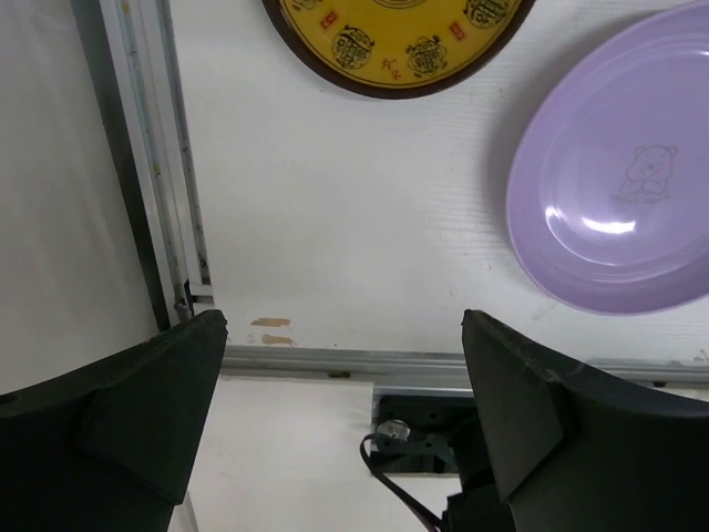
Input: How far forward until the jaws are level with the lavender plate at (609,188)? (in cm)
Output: 14.3 cm
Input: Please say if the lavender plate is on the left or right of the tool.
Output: right
